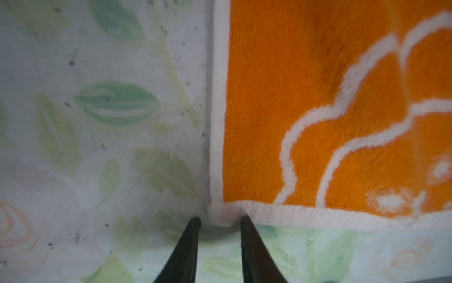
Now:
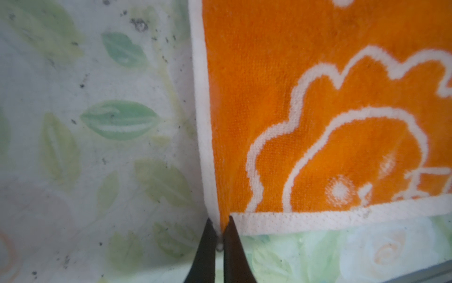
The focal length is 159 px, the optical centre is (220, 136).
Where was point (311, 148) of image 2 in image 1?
moved
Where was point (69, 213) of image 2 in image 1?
[74, 196]
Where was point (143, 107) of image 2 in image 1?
[140, 89]
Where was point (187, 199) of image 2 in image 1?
[190, 190]
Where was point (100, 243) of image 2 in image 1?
[106, 225]
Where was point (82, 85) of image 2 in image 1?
[71, 63]
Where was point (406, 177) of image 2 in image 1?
out of view
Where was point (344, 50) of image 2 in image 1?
[406, 16]
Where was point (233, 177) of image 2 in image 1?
moved
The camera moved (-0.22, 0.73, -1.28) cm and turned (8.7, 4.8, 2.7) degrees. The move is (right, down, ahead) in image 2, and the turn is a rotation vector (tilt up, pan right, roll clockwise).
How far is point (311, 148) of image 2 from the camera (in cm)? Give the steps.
In image 1: it moved, so can't triangulate
Estimated depth: about 9.7 cm
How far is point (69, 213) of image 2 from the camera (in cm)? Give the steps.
In image 1: (74, 196)
Lens distortion: small
Corrected for the turn = (74, 196) rotated by (-8.7, -4.8, -2.7) degrees = (38, 241)
Disparity in x = 38 - 69 = -31 px
Pixels from centre = 38 - 220 = -182 px
Depth = (focal length * move right - pixels from centre * move ahead) / disparity = (159 * (-0.22) - (-182) * (-1.28)) / (-31) = (-34.98 - 232.96) / (-31) = -267.94 / (-31) = 8.6 cm
